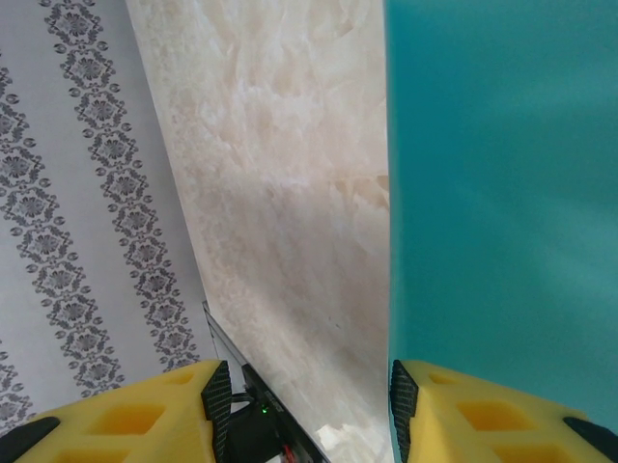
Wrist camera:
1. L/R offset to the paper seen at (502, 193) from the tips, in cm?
6.4 right
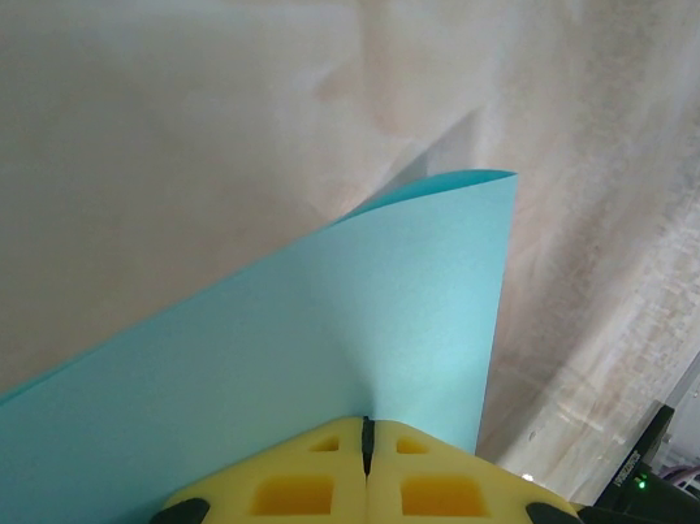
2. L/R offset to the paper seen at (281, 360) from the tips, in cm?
1.2 left
